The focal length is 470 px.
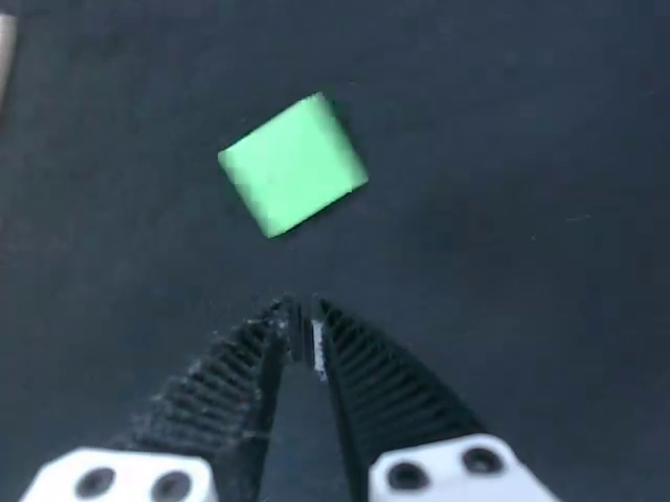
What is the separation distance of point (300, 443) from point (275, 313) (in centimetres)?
11.6

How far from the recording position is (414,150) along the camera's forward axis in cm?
17.4

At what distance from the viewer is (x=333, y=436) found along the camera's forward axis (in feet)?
0.69

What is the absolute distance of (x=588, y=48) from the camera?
165mm

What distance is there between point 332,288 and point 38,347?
0.12 metres

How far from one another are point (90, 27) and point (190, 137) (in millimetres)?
46

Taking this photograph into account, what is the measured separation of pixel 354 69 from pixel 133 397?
159 millimetres

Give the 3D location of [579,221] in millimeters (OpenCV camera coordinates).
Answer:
(97, -9, 185)

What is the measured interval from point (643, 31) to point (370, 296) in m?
0.14

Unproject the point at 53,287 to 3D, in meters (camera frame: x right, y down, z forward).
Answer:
(-0.106, 0.017, 0.184)

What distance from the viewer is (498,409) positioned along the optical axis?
21.0cm

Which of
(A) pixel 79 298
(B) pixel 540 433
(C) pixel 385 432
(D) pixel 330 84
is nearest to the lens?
(C) pixel 385 432

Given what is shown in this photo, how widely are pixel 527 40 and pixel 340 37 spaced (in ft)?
0.21

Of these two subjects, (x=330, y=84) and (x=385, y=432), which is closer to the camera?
(x=385, y=432)

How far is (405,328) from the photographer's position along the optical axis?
19.6 centimetres

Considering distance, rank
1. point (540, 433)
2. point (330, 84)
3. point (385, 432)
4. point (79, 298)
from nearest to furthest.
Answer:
1. point (385, 432)
2. point (330, 84)
3. point (79, 298)
4. point (540, 433)

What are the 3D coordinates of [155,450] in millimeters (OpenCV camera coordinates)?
(-30, 35, 81)

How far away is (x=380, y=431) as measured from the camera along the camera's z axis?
0.09 m

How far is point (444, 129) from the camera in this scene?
172 mm

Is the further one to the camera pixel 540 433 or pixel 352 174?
pixel 540 433

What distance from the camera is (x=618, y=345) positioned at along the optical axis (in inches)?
7.97

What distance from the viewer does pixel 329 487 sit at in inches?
8.67
